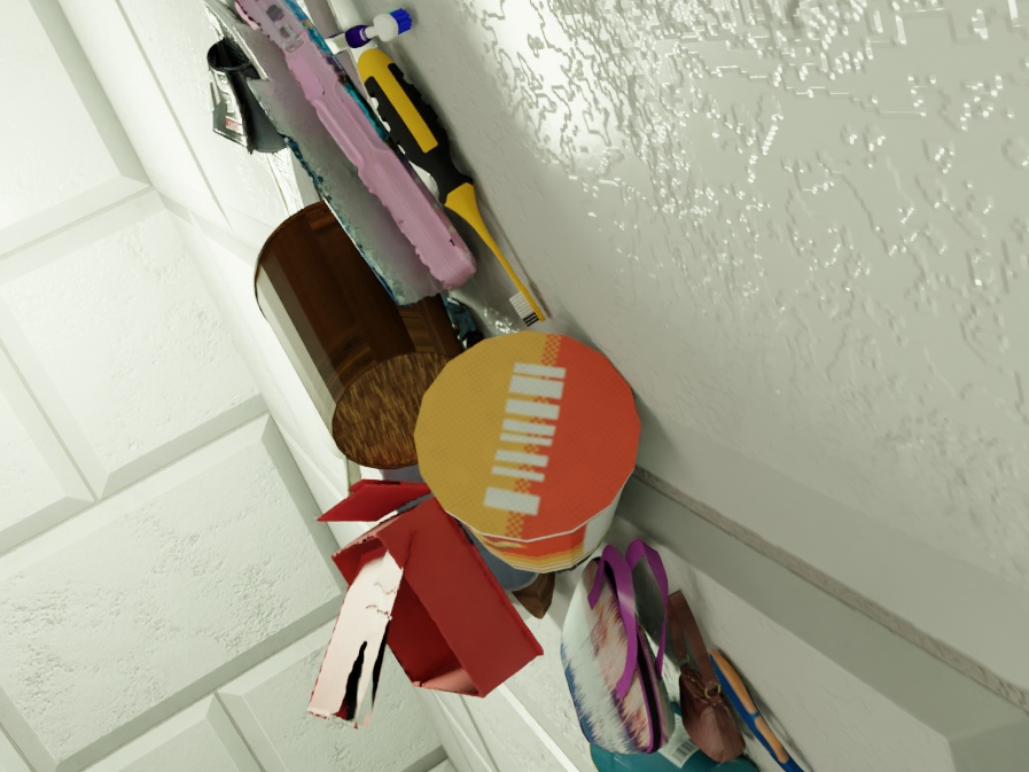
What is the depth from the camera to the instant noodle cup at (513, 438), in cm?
63.5
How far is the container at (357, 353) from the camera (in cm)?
74.1
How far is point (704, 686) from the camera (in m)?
0.68
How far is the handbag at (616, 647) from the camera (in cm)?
70.6
